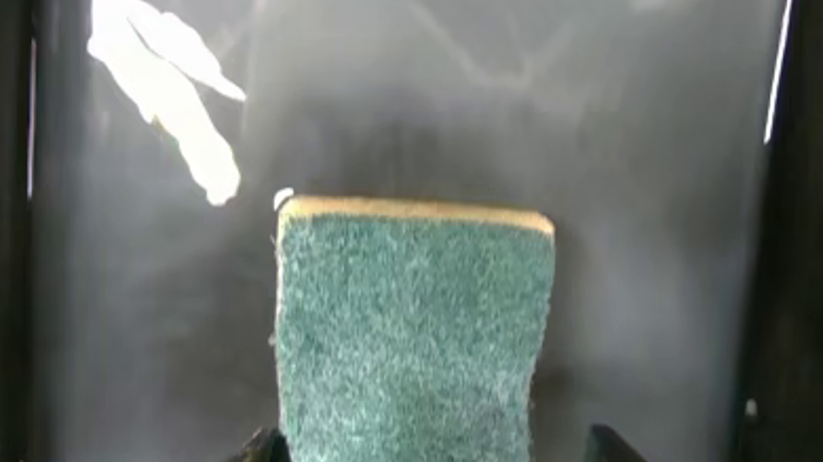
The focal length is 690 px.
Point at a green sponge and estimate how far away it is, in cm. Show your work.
Position in the image: (416, 281)
Endpoints: (281, 398), (526, 404)
Apparent span = sqrt((526 - 281)^2 + (404 - 398)^2) = 245 px
Physical span: about 4.9 cm
Depth = focal length * physical span / apparent span = 690 * 4.9 / 245 = 13.8 cm
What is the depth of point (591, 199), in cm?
15.8
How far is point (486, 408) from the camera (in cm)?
13.7
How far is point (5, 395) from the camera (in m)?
0.160
